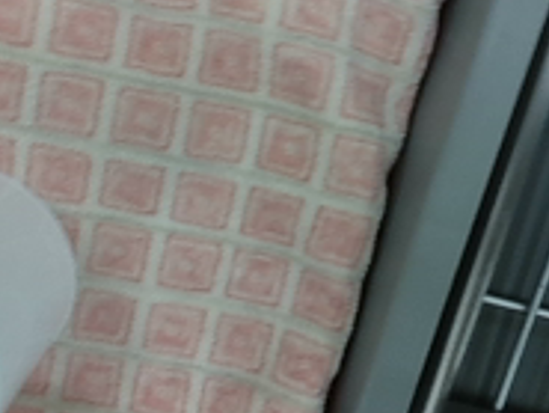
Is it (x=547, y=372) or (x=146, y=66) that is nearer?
(x=146, y=66)

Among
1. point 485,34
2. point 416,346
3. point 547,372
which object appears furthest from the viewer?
point 547,372

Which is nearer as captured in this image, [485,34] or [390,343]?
[485,34]

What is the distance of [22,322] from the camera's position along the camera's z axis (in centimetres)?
23.9

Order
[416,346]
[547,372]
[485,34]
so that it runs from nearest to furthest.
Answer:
1. [485,34]
2. [416,346]
3. [547,372]

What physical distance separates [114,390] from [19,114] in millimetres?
95

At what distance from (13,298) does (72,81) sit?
6.8 centimetres

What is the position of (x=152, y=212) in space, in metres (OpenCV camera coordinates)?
(-0.038, 0.002, 0.283)

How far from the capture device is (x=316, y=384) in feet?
0.952

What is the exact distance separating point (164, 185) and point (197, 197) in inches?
0.42

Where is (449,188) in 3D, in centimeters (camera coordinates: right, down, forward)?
(5.0, -0.5, 25.8)

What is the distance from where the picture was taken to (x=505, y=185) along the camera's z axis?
25.8 centimetres

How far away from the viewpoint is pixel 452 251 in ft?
0.865

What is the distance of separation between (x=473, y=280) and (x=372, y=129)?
0.176ft

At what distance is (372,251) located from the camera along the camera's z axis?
0.289m

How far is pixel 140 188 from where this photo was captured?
280 mm

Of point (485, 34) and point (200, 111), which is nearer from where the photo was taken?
point (485, 34)

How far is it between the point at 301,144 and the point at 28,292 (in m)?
0.089

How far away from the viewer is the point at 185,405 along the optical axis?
11.75 inches

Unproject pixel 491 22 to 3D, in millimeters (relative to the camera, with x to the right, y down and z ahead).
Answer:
(59, -50, 245)

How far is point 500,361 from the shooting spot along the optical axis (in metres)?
0.363

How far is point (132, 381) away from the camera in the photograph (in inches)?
11.74
